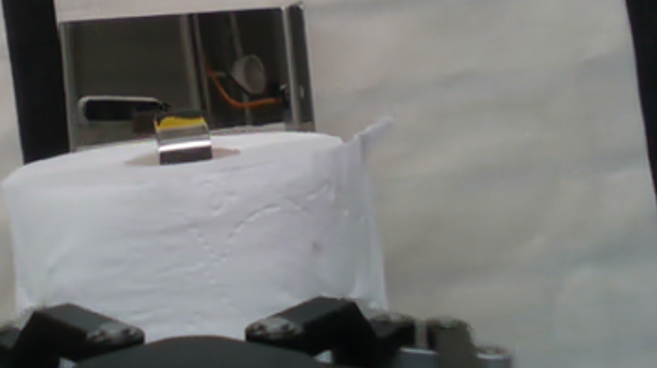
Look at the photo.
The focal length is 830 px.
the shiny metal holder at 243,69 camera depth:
35 cm
